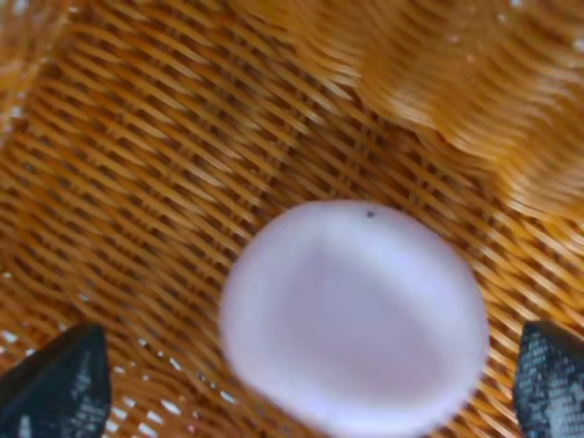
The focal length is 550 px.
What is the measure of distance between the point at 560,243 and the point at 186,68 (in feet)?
0.43

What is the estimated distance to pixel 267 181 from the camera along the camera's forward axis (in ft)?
0.59

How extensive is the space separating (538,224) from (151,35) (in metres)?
0.14

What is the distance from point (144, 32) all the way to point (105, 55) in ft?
0.05

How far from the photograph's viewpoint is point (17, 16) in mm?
163

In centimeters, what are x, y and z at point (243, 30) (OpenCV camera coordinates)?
(-1.6, -5.9, 17.4)

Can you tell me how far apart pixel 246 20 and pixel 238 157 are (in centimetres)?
4.2

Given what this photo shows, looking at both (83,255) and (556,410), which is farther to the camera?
(83,255)

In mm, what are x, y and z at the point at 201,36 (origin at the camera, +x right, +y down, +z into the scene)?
(-29, -58, 176)

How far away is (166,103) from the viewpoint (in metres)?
0.18

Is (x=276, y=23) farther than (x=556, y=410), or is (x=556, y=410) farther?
(x=276, y=23)

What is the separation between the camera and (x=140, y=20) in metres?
0.18

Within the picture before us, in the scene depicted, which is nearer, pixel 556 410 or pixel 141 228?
pixel 556 410

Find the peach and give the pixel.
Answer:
(356,316)

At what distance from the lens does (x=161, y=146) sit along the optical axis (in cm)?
18.2

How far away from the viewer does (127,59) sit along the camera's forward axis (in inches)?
7.08

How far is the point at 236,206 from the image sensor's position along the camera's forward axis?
0.18 meters

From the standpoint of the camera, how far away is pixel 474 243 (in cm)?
17.8
